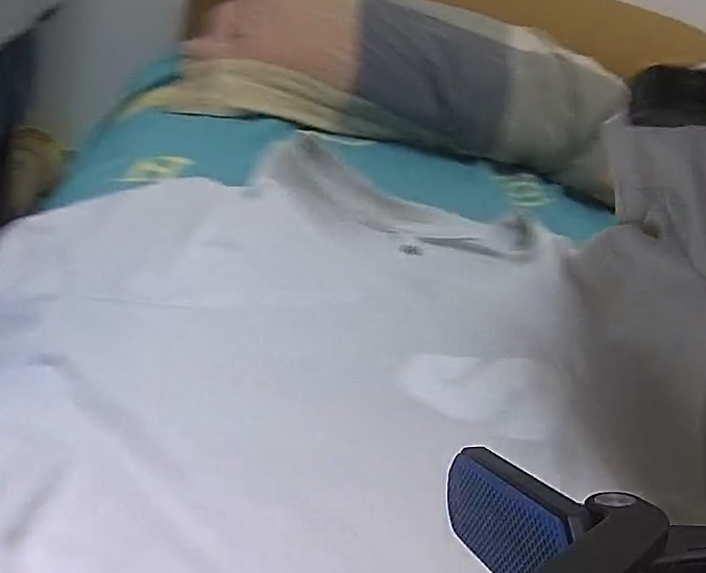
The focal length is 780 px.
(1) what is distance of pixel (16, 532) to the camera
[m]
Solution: About 0.256 meters from the camera.
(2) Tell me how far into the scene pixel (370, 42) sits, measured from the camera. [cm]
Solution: It's about 72.4 centimeters away.
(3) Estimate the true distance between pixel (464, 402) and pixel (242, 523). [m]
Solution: Close to 0.152 meters.
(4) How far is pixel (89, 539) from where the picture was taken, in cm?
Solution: I'd estimate 27.1 centimeters.
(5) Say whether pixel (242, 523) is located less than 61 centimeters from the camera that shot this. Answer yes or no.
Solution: Yes
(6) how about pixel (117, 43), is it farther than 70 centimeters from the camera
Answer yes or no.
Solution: Yes
